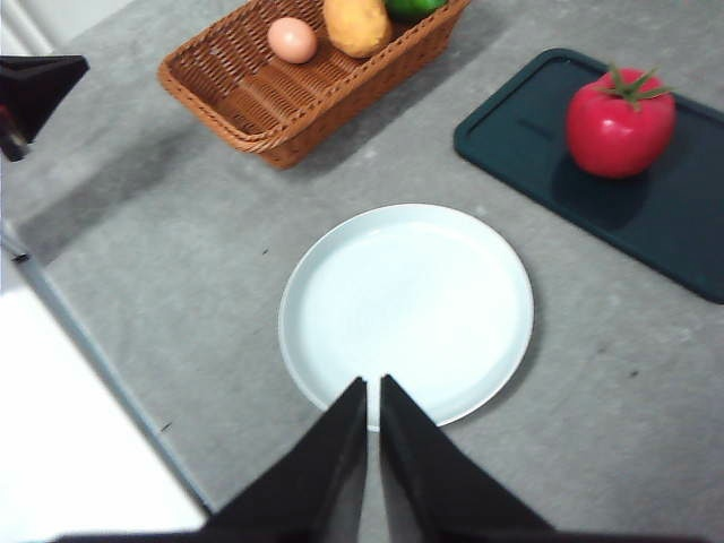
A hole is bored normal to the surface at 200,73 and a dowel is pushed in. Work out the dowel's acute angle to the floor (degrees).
12°

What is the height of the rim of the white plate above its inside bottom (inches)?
0.5 inches

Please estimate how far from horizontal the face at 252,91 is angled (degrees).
1°

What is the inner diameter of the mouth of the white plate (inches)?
6.8 inches

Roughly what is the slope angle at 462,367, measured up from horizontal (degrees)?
1°

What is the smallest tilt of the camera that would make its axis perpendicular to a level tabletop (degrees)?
33°

